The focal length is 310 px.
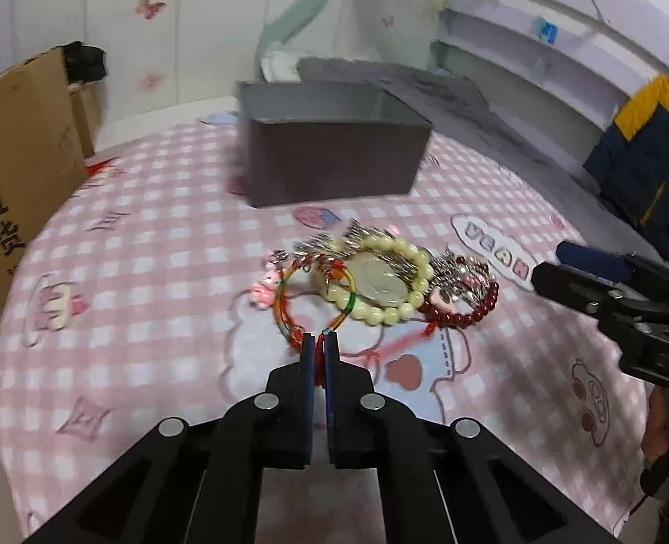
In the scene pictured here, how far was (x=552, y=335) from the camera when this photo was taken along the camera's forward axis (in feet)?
0.59

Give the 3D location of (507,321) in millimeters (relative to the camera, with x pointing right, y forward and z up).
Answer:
(118, 182, -34)

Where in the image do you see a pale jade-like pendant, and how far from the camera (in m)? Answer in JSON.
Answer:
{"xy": [379, 281], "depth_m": 0.177}

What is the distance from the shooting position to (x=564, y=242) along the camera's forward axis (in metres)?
0.17

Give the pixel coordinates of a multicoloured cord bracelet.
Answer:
(289, 302)

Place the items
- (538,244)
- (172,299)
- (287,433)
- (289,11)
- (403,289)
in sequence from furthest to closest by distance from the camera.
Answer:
(289,11)
(538,244)
(403,289)
(172,299)
(287,433)

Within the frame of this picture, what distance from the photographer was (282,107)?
0.24 meters

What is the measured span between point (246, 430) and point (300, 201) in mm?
182

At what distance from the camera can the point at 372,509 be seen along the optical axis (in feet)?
0.33

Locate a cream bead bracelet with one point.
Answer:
(408, 276)

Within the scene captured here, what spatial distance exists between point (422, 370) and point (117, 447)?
155mm

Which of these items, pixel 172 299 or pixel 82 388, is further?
pixel 172 299

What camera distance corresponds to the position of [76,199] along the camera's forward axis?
18.4 centimetres

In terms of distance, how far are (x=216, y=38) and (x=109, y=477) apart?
144.7 centimetres

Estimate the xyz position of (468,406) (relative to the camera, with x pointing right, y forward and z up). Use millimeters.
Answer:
(71, 139, -71)

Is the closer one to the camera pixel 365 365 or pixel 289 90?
pixel 365 365

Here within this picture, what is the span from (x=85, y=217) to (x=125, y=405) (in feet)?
0.51

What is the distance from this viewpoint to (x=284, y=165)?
0.19m

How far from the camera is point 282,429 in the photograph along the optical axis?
7.1cm

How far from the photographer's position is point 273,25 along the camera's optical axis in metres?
1.01
